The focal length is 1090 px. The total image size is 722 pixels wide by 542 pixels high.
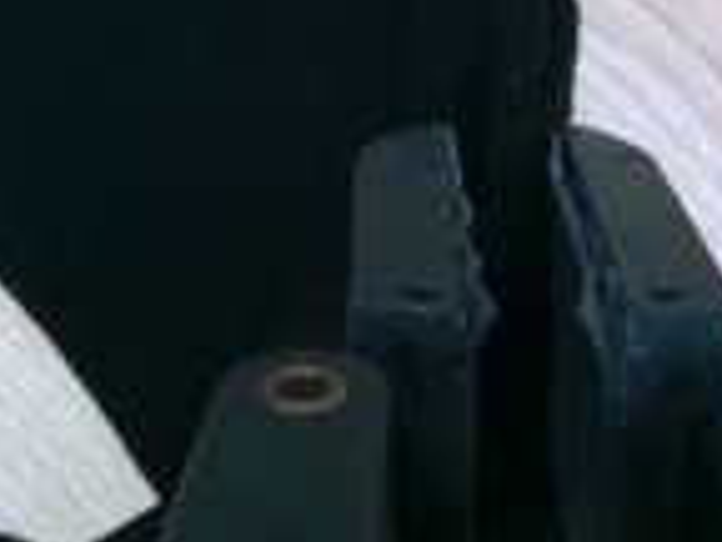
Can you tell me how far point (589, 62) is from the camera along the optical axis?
14.7 cm

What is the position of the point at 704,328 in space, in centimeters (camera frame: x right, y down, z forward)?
(2.5, 0.4, 7.8)

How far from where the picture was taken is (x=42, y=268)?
0.141 metres

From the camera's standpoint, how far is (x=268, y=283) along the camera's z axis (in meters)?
0.132

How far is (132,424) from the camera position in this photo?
0.445 ft

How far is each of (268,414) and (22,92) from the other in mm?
90

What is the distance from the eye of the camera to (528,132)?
0.118m

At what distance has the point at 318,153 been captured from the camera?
0.134 meters

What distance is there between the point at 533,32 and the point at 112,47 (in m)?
0.057

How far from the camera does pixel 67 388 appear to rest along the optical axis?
151mm

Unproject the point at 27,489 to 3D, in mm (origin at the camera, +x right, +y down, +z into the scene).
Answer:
(-45, 29, 153)

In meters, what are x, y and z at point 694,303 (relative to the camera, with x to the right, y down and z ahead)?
(0.024, 0.002, 0.079)

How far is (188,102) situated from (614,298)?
7.5 centimetres

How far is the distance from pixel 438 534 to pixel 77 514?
0.083 m

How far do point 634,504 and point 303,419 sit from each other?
26 millimetres

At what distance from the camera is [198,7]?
14.4 centimetres

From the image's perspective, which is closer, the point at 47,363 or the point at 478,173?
the point at 478,173

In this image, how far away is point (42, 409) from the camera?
6.05 inches
